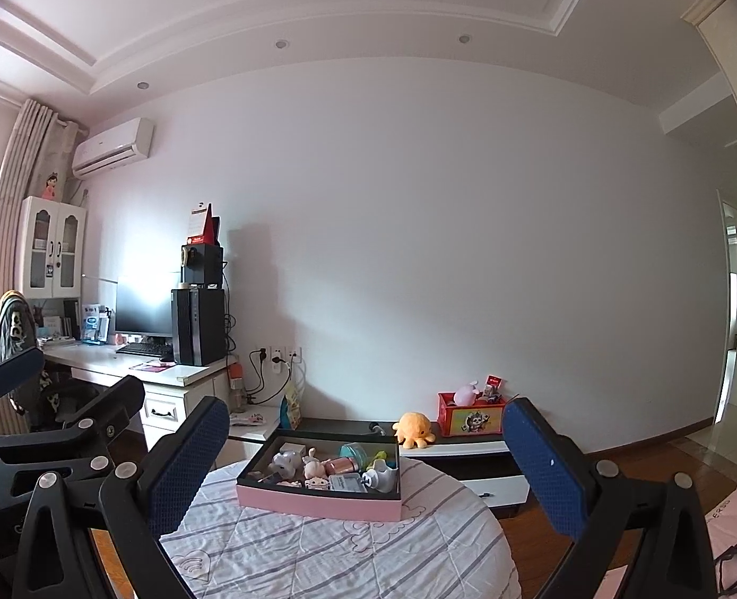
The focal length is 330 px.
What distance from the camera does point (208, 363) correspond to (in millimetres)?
1455

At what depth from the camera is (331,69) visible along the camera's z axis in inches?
67.51

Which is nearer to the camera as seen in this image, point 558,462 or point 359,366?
point 558,462

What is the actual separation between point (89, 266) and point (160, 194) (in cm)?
85.6

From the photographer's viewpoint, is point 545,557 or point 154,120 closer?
point 545,557

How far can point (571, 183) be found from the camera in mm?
1642

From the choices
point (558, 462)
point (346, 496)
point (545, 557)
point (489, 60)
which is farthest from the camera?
point (489, 60)

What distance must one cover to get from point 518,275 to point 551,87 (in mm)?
1396

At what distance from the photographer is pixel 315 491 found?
1.508ft

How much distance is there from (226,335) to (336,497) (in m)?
1.479

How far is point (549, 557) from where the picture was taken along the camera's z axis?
35.28 inches

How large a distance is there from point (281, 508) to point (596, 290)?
1964 mm

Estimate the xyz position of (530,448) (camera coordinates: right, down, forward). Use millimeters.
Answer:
(55, 50, 92)

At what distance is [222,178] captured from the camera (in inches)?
68.56

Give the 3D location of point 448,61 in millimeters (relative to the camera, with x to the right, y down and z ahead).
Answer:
(523, -1556, 1673)

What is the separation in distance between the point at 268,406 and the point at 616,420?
2216 millimetres

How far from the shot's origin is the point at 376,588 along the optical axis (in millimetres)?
292

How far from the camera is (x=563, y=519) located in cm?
6.6

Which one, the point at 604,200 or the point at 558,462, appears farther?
the point at 604,200

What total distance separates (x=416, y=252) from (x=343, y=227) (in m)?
0.405

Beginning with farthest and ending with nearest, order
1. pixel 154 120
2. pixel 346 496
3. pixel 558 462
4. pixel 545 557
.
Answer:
pixel 154 120, pixel 545 557, pixel 346 496, pixel 558 462

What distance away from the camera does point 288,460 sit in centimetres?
57.0

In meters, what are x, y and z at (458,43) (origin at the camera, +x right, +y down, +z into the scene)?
(0.555, -1.562, 1.485)
